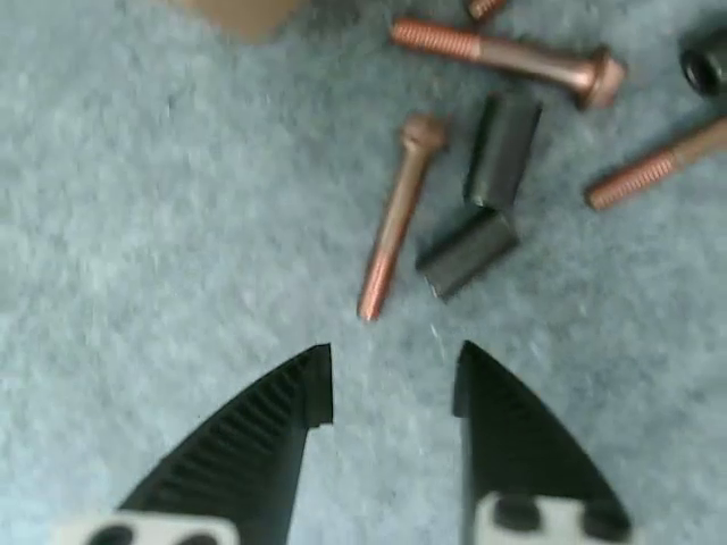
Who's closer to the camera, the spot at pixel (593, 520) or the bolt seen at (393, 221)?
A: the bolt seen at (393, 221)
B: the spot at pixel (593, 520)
B
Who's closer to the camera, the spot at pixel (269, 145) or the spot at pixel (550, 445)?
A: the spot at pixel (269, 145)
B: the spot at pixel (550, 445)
B
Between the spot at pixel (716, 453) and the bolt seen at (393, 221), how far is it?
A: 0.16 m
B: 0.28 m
A
